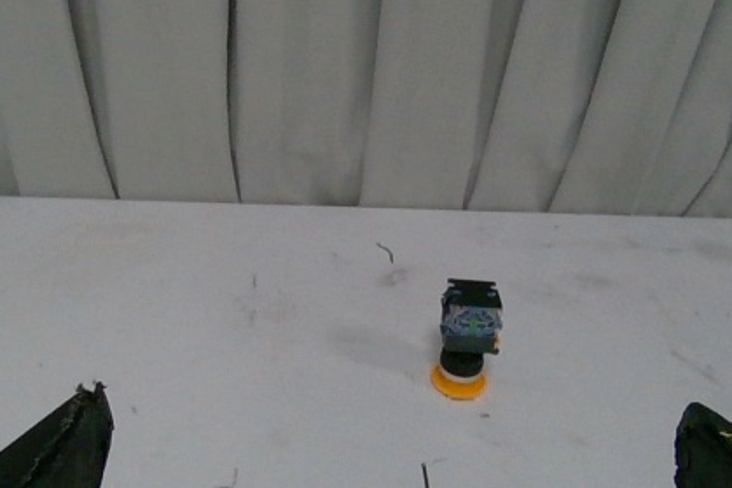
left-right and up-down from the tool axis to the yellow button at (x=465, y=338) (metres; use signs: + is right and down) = [0.084, 0.202]
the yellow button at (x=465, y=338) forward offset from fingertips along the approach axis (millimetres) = 279
